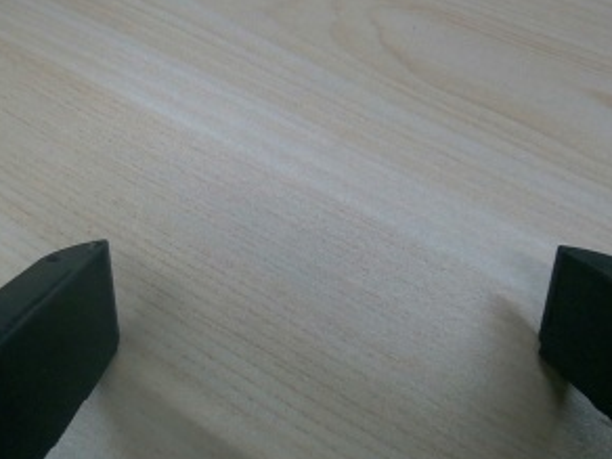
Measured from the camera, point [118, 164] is 118 millimetres away.
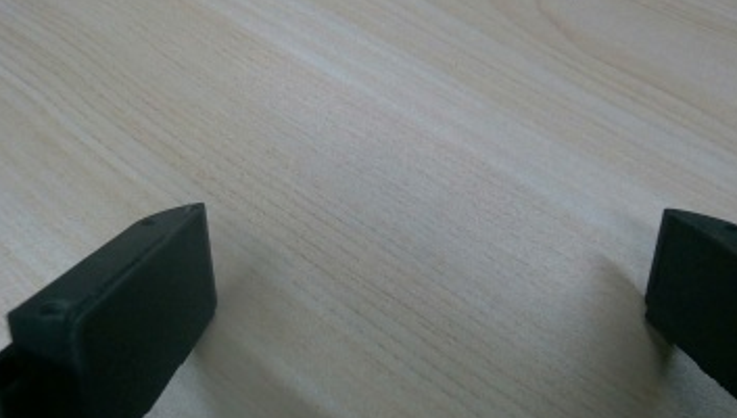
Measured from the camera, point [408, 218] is 107 millimetres away.
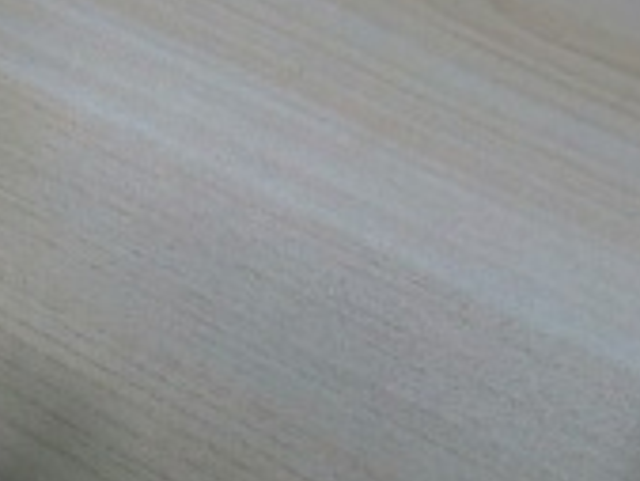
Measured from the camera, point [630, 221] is 119 millimetres away.
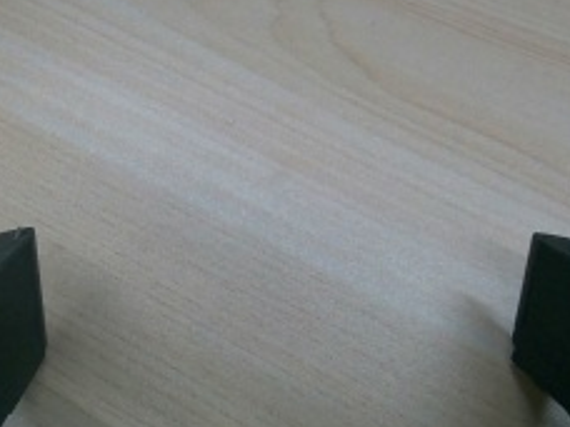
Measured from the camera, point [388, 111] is 130 millimetres away.
